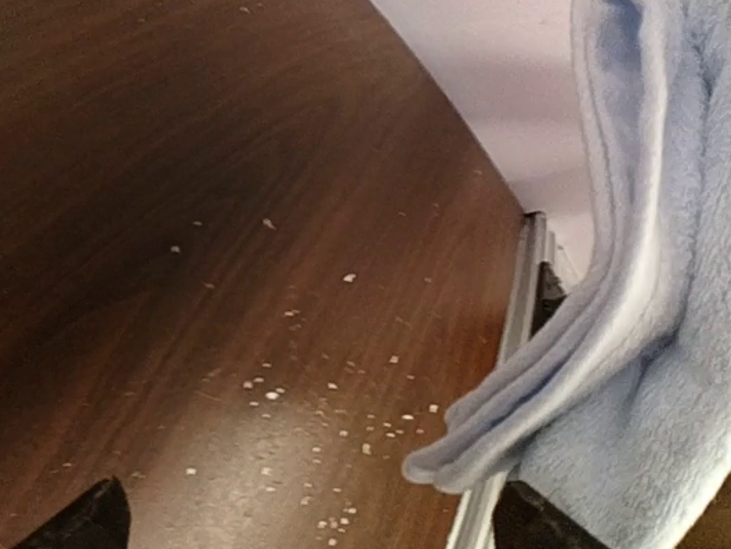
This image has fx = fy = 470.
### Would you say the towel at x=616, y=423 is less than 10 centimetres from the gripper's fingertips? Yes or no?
Yes.

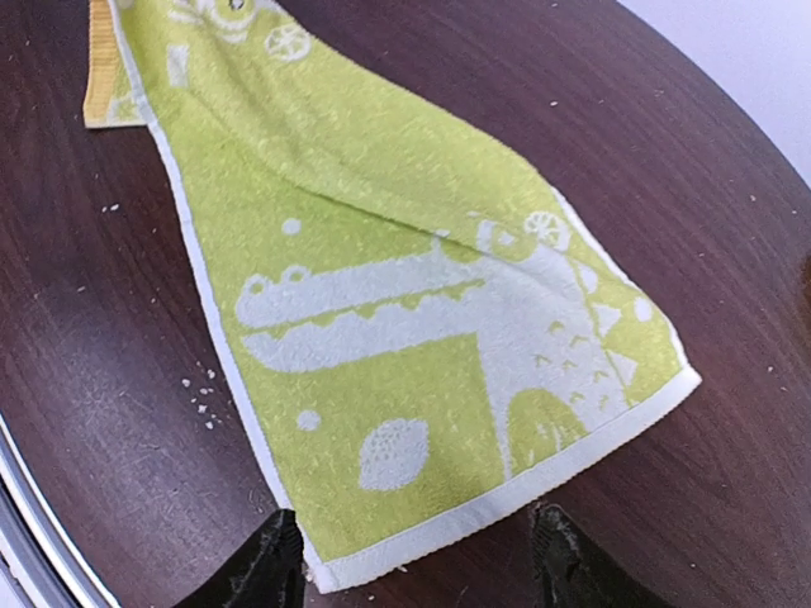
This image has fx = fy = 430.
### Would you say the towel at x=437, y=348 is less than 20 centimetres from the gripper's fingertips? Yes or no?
Yes.

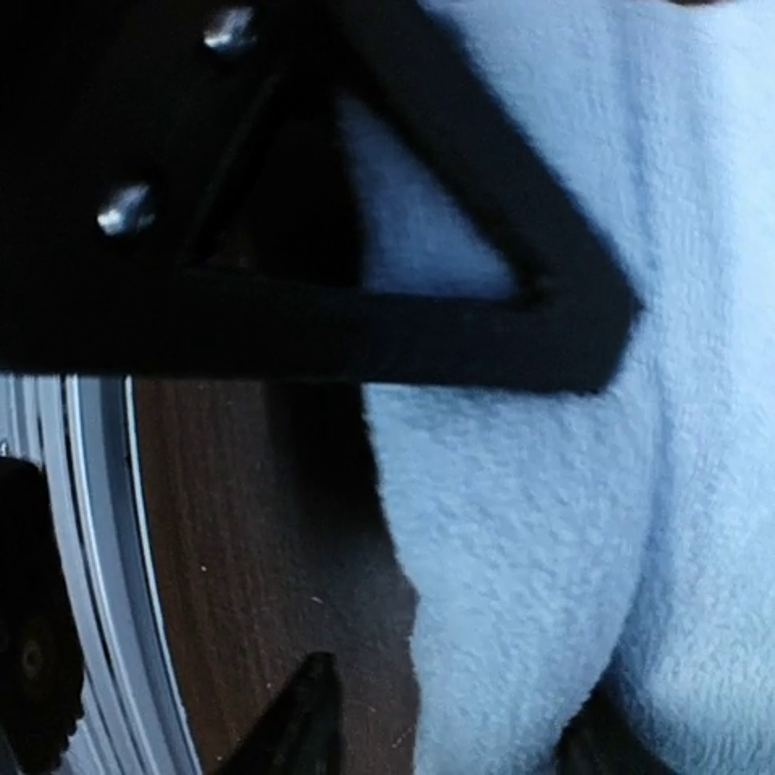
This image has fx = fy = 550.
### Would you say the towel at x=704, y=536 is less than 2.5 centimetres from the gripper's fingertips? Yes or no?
No.

